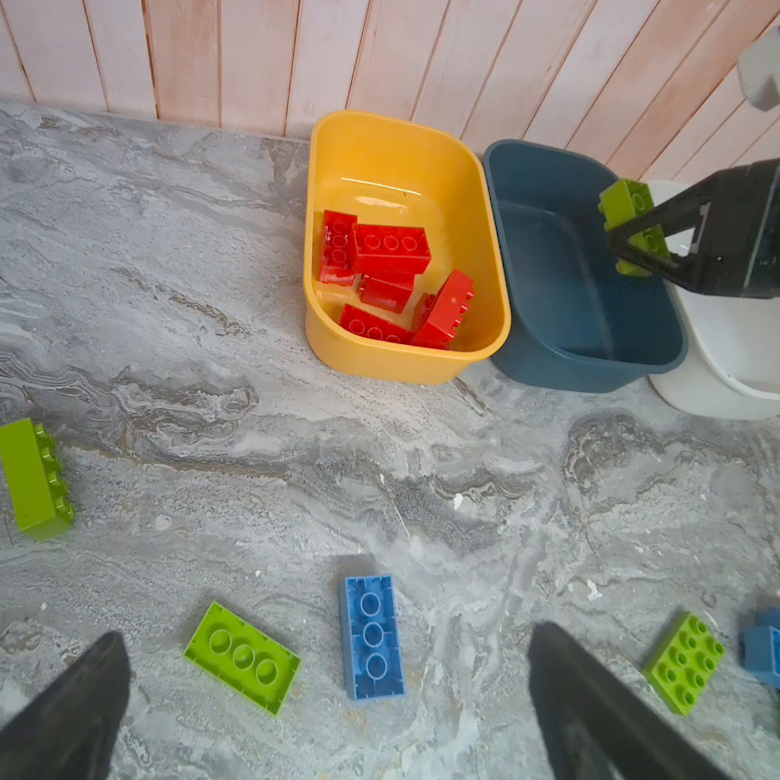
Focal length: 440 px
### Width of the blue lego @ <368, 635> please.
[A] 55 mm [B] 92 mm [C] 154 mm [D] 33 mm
[D]

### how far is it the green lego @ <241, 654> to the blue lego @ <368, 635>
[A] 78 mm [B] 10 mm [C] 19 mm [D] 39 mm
[A]

